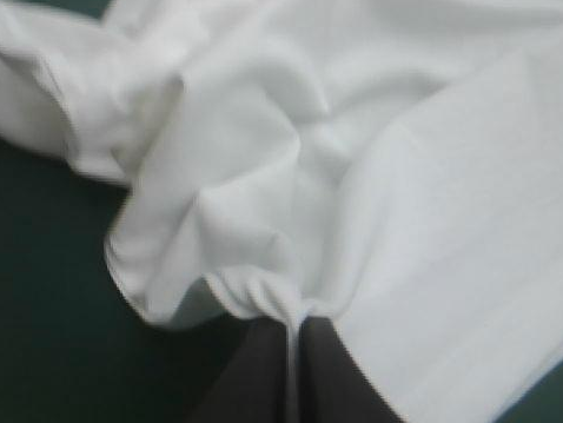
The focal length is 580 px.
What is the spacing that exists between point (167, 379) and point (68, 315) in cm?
5.0

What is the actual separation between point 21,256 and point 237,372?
0.620 ft

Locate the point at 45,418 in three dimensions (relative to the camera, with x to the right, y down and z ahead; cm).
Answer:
(-9.4, 8.3, 23.7)

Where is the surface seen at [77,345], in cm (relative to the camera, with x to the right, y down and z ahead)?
(-8.5, 5.6, 24.5)

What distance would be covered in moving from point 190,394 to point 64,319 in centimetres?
6.1

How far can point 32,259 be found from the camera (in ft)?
0.824

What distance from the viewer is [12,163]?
0.260m

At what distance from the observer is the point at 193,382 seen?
247 mm

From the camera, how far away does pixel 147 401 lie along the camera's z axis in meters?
0.243

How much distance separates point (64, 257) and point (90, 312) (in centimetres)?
2.7

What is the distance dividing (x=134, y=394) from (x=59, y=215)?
0.084 meters

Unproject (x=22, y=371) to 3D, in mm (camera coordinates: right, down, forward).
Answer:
(-105, 65, 240)

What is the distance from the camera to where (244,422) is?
0.079 metres

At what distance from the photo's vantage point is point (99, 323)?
0.248m

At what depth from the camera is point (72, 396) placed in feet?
0.789

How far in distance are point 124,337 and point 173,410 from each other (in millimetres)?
37

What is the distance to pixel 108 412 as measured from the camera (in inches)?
9.48

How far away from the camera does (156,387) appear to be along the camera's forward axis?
0.802 ft
